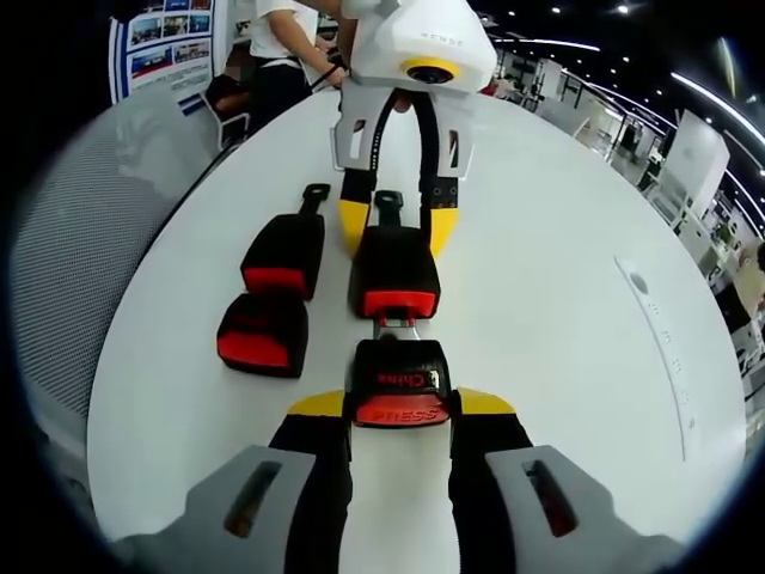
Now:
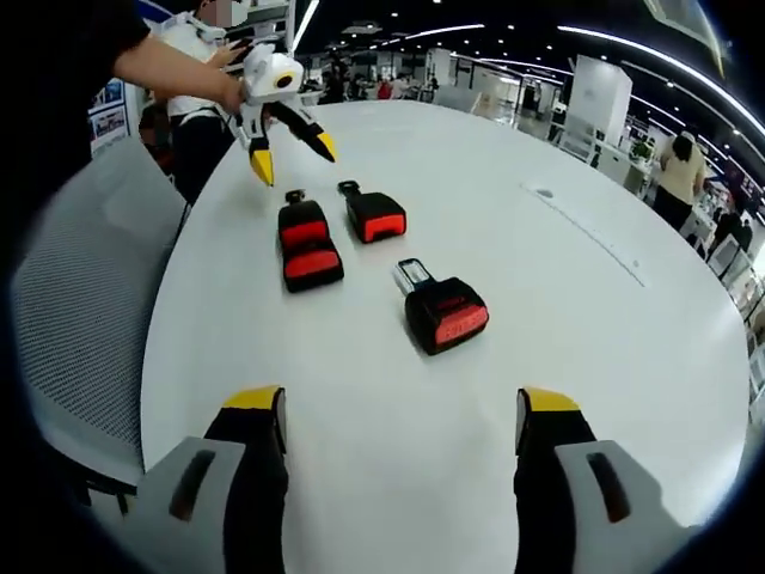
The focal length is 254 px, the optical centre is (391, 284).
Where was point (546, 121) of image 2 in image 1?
[640, 167]
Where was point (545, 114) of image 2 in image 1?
[641, 159]
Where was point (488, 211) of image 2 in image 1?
[570, 299]
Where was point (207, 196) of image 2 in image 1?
[236, 160]
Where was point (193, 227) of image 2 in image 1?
[198, 200]
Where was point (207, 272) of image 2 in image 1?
[175, 277]
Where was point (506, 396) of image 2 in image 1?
out of view
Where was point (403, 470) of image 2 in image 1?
out of view
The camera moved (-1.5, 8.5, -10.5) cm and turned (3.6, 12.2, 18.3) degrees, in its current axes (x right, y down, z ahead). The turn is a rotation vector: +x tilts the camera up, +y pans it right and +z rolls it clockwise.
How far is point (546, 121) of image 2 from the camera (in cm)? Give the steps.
Match in image 1: (640, 167)
Lens distortion: too large to triangulate
Depth by eye ~ 353.6 cm
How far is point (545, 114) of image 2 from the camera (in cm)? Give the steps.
Match in image 1: (641, 159)
Lens distortion: too large to triangulate
Depth by eye ~ 351.6 cm
